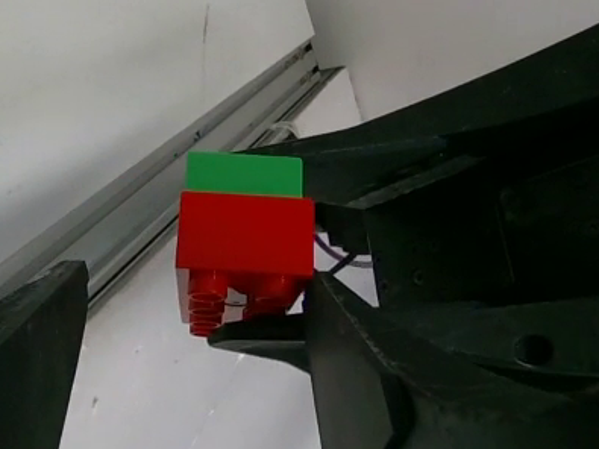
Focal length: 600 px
Input: If the image were spun half a turn in its own plane, would the metal rail at x=138, y=207 lie to the left or right of the red brick at x=246, y=244? Return JSON.
Output: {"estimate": "right"}
Input: In the picture, if the metal rail at x=138, y=207 slid a little to the right, would the sideways gap between the metal rail at x=138, y=207 and the red brick at x=246, y=244 widen? Return JSON.
Output: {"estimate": "no"}
